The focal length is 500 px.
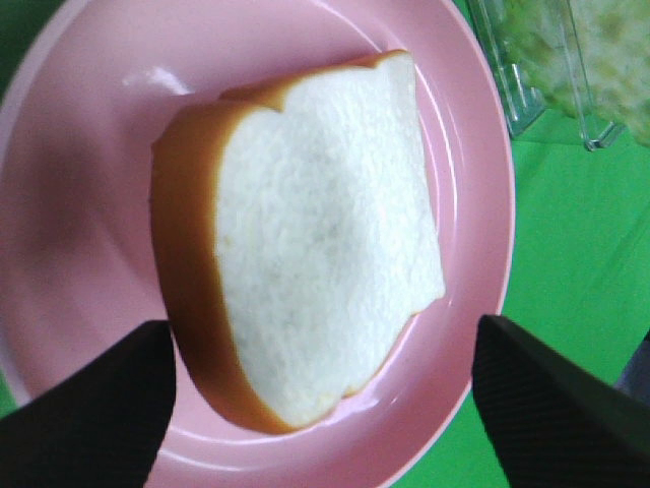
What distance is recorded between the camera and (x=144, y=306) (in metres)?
0.16

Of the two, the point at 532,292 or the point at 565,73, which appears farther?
the point at 532,292

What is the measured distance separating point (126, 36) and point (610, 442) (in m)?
0.14

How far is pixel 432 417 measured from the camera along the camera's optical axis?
220mm

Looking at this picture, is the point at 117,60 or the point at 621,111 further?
the point at 621,111

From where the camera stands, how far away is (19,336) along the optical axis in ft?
0.41

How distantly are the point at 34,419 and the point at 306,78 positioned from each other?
106 millimetres

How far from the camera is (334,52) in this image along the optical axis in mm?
190

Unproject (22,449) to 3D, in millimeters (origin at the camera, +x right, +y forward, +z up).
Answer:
(-40, 68, -31)

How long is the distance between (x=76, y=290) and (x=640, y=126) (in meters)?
0.24

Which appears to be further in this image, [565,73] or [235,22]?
[565,73]

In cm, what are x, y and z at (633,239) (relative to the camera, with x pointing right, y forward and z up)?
(23.9, 39.0, -1.4)

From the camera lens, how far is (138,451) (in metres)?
0.10

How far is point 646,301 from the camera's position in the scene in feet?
1.36

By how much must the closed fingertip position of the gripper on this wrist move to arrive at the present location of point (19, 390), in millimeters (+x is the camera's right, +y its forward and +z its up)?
(-73, 1, -9)

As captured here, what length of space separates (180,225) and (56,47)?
0.05 meters

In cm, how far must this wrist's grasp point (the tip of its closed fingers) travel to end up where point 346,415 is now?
10.5

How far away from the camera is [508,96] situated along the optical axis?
27.1 centimetres

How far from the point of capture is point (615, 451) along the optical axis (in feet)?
0.22

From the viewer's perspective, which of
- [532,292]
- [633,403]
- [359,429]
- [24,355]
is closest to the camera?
[633,403]

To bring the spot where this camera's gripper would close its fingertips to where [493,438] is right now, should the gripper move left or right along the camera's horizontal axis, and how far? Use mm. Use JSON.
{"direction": "right", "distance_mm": 38}

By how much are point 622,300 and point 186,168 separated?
0.39 m

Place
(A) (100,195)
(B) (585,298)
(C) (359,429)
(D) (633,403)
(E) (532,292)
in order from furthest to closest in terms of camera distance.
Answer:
(B) (585,298) → (E) (532,292) → (C) (359,429) → (A) (100,195) → (D) (633,403)

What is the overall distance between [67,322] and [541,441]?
0.405 ft

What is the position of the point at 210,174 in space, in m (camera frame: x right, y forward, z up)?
(-0.024, 0.109, 0.010)

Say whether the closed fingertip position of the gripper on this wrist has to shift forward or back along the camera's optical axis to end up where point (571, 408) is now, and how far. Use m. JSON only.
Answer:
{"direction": "back", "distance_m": 0.040}

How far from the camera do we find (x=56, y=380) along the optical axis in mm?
136
